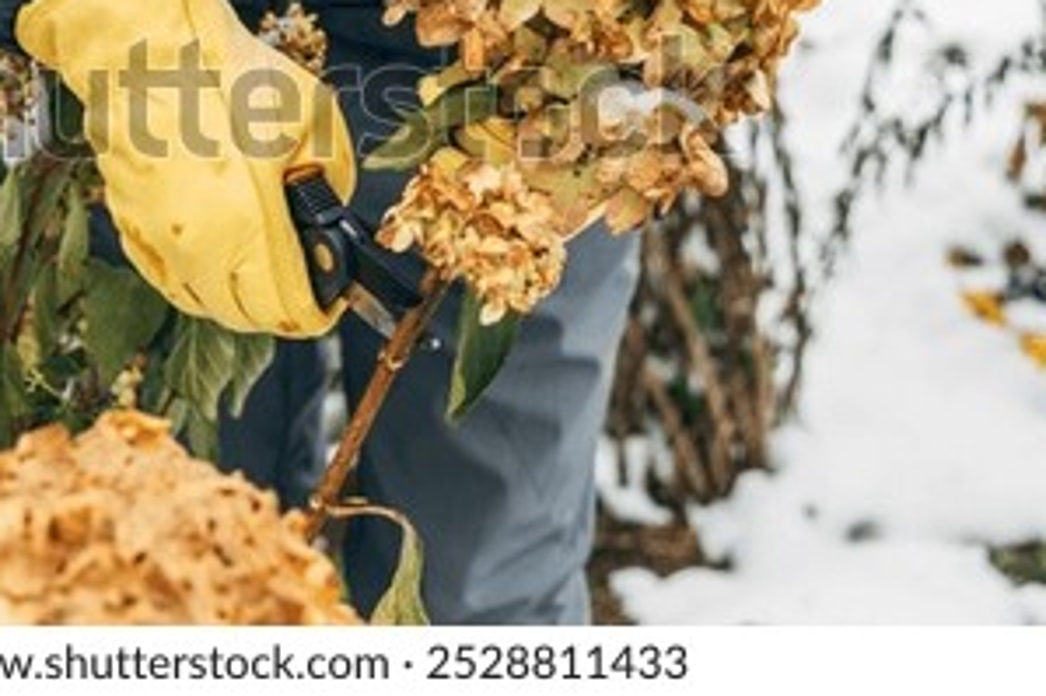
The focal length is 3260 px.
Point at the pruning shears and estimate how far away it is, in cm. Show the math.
Pixel: (351, 257)
Edge pixels: (288, 180), (400, 320)
Apparent size = √((400 − 288)² + (320 − 180)²) = 179 px
Real size ≈ 7.4 cm
Depth = focal length × real size / apparent size = 3260 × 7.4 / 179 = 134.8 cm
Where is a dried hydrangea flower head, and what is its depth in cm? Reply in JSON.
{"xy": [589, 1], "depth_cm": 117.5}
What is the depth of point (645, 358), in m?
2.12
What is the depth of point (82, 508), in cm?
102.0
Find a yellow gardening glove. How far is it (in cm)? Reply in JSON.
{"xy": [194, 134], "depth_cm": 135.1}
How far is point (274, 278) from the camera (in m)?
1.35
